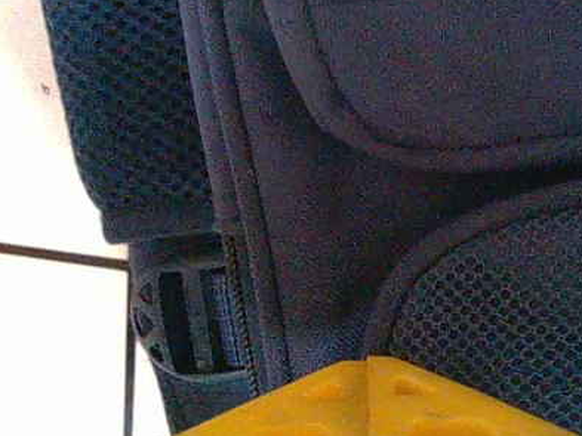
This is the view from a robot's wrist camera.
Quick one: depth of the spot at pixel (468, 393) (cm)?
About 7.6 cm.
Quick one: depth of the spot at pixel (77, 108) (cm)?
About 14.2 cm.
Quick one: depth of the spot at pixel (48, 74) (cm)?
About 19.6 cm.
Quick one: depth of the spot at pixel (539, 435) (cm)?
About 6.6 cm.
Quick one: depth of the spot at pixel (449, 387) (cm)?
About 7.9 cm.
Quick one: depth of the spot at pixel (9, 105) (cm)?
About 20.2 cm.
